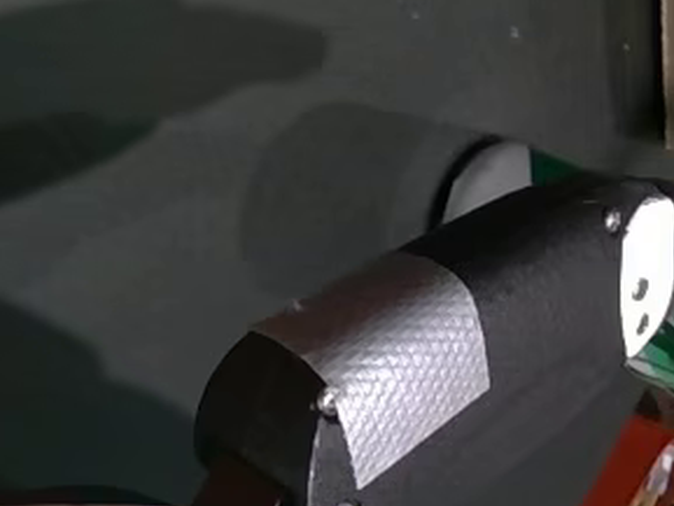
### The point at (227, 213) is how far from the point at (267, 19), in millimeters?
43 millimetres.

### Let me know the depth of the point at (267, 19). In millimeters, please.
208 millimetres.

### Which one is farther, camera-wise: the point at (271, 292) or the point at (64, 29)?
The point at (271, 292).

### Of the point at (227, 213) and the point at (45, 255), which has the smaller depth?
The point at (45, 255).

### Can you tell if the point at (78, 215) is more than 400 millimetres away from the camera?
Nope.

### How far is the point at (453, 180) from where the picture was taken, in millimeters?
288 millimetres.

